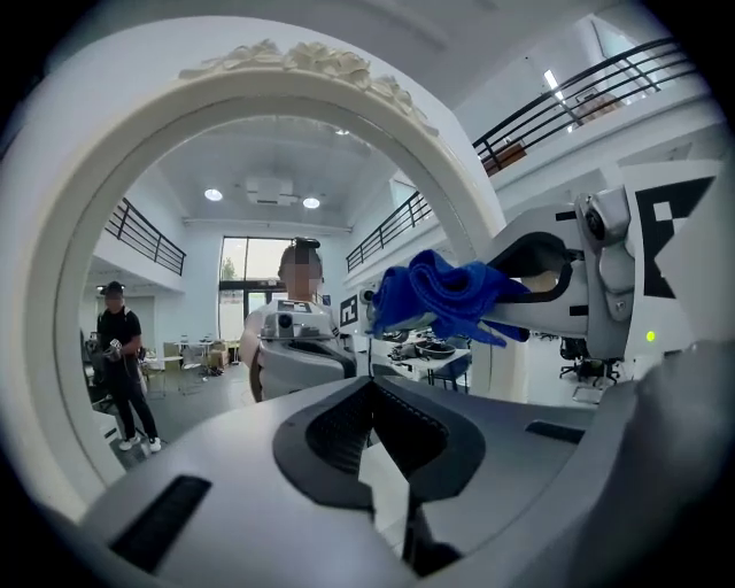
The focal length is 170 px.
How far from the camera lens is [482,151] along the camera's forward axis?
74.25 inches

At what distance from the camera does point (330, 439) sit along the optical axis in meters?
0.06

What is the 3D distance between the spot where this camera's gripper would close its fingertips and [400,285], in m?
0.07

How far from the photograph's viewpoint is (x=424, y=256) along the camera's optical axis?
0.415 ft

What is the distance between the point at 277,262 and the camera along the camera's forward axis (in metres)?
5.84

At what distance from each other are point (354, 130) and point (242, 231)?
22.600 feet

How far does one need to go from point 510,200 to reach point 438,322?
253.3 centimetres

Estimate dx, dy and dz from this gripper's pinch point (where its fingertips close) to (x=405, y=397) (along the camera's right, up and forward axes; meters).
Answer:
(0.010, 0.002, -0.035)

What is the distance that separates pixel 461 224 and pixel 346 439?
0.829ft

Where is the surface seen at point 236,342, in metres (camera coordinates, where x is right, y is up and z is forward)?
(-4.359, -1.703, 4.746)

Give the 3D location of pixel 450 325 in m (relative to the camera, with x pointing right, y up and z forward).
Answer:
(0.056, -0.024, 0.111)

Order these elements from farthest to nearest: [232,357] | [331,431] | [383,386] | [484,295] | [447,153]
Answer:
[232,357]
[447,153]
[484,295]
[383,386]
[331,431]

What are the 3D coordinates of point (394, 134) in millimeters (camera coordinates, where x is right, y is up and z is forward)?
(33, 200, 176)

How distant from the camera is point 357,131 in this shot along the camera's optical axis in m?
0.18

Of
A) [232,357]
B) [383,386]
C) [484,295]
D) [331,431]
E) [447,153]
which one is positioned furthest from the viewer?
[232,357]

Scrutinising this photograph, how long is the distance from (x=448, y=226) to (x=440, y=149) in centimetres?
10.2

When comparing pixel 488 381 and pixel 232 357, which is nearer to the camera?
pixel 488 381

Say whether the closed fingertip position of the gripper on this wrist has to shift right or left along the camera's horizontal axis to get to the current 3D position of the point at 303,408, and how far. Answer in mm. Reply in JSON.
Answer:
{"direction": "left", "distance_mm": 36}

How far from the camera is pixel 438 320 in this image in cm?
12.3

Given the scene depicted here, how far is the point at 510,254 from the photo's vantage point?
113mm

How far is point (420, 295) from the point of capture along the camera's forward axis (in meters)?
0.12

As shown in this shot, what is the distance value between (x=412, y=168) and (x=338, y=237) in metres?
6.83

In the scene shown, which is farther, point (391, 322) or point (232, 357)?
point (232, 357)

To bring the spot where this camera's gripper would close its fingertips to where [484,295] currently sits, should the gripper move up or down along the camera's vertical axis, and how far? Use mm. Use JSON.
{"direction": "up", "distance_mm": 50}

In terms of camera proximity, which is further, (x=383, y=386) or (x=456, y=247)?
(x=456, y=247)

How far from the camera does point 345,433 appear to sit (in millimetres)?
72
